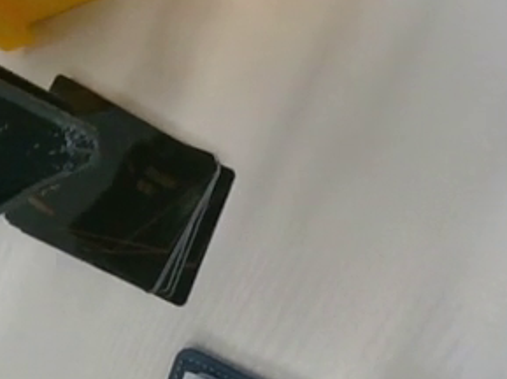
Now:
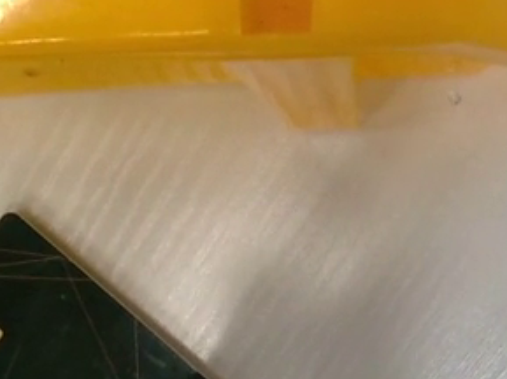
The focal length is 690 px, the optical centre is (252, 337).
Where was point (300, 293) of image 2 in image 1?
[212, 75]
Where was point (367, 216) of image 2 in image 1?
[243, 23]
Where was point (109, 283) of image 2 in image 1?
[113, 99]
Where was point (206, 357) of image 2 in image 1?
[165, 126]
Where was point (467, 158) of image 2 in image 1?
out of view
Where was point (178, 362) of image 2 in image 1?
[149, 130]
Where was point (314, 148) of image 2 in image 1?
out of view
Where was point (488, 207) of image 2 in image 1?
out of view
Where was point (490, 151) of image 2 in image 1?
out of view
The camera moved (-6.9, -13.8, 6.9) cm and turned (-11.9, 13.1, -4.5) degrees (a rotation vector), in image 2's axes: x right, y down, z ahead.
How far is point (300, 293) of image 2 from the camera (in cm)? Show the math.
Match in image 1: (212, 75)
Lens distortion: small
With the camera's turn undone = (212, 75) rotated by (11.9, -13.1, 4.5) degrees = (65, -131)
Parallax in y = -131 - 293 = -424 px
Pixels from centre = -131 - 337 = -468 px
Depth = (focal length * move down - pixels from centre * move ahead) / parallax = (690 * (-13.8) - (-468) * 6.9) / (-424) = (-9522 - (-3229.2)) / (-424) = -6292.8 / (-424) = 14.8 cm
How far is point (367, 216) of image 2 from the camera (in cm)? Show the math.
Match in image 1: (243, 23)
Lens distortion: small
With the camera's turn undone = (243, 23) rotated by (11.9, -13.1, 4.5) degrees = (105, -190)
Parallax in y = -190 - 216 = -406 px
Pixels from centre = -190 - 337 = -527 px
Depth = (focal length * move down - pixels from centre * move ahead) / parallax = (690 * (-13.8) - (-527) * 6.9) / (-406) = (-9522 - (-3636.3)) / (-406) = -5885.7 / (-406) = 14.5 cm
